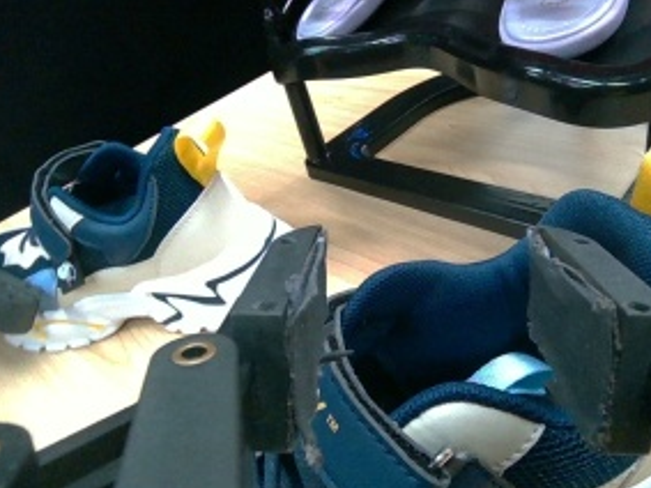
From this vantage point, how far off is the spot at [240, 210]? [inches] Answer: 13.0
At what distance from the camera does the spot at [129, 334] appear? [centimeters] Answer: 31.6
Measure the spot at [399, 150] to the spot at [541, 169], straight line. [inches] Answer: 4.5
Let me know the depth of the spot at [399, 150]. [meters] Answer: 0.393
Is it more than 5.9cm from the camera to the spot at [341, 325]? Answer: yes
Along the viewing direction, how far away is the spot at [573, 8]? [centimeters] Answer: 19.3
